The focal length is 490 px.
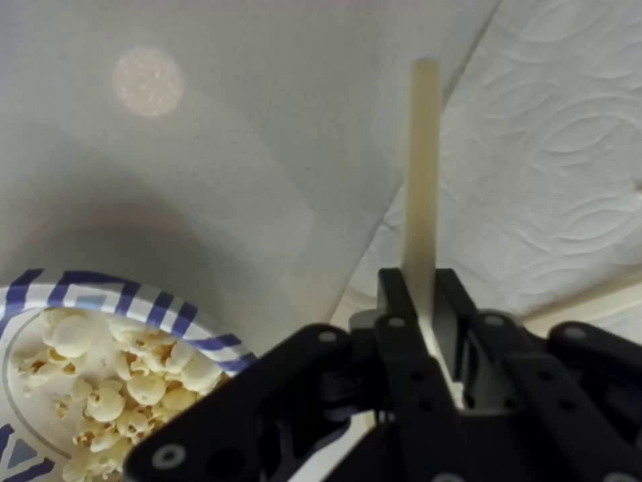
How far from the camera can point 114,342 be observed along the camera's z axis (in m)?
0.208

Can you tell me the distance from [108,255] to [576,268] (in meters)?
0.186

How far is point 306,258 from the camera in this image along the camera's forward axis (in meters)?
0.193

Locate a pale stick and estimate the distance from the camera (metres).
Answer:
(424, 168), 0.158 metres

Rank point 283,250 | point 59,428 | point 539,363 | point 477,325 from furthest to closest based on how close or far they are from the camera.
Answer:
point 59,428, point 283,250, point 477,325, point 539,363

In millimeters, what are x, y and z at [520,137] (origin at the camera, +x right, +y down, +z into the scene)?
(70, -36, 172)

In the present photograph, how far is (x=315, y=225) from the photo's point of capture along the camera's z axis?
0.187m

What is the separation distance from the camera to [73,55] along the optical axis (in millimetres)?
162

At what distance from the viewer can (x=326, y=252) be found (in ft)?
0.631

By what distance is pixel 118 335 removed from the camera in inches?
7.64

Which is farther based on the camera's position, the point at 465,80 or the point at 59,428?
the point at 59,428

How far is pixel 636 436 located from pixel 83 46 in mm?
188

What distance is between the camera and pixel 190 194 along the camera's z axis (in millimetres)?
183

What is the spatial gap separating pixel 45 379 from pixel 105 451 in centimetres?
4.5

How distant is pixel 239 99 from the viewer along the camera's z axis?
0.167m

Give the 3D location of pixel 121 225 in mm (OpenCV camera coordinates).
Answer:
(-76, -6, 189)

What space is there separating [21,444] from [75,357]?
61 millimetres

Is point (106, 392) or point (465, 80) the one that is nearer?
point (465, 80)
